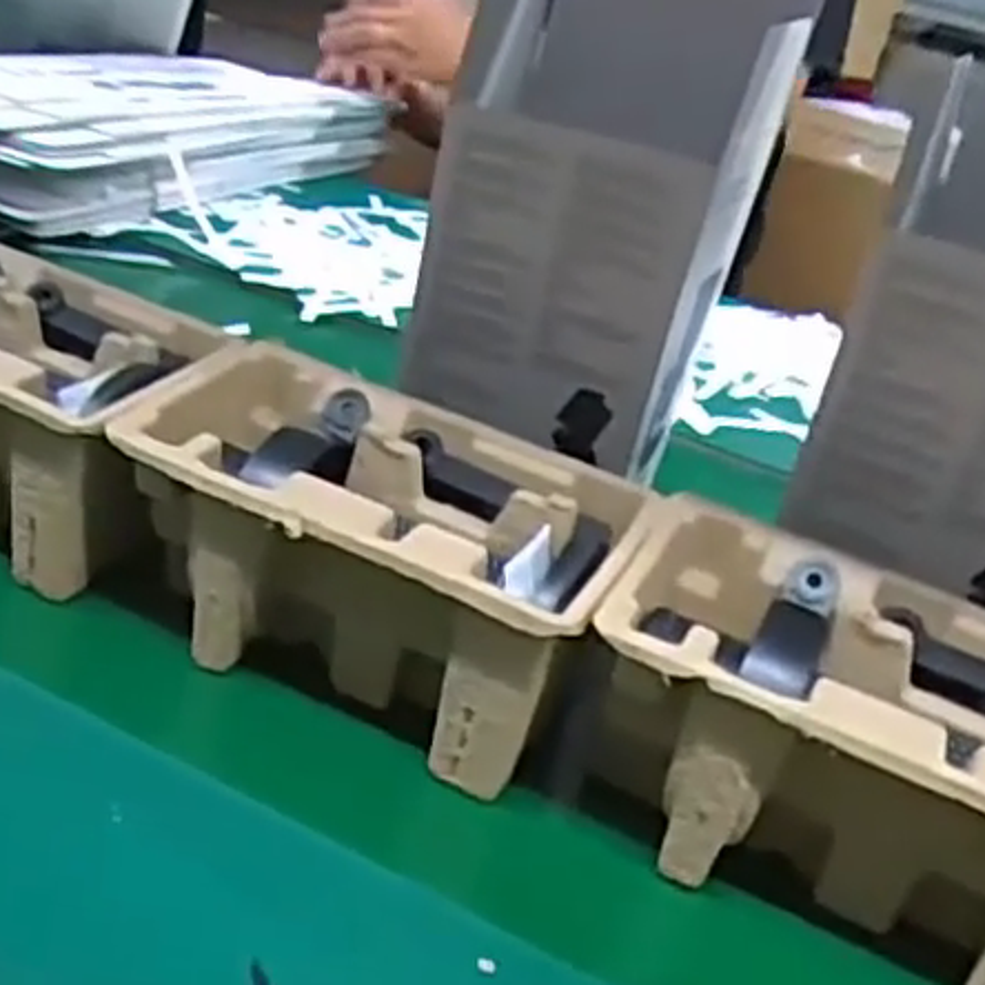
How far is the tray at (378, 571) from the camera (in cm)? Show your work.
Endpoints: (109, 423), (575, 648)
True size ≈ 24.4 cm
Size in the image = √((575 - 109)² + (648 - 423)²) = 517 px
Focal length ≈ 1360 px
Depth = focal length · true size / size in the image = 1360 · 24.4 / 517 = 64.2 cm
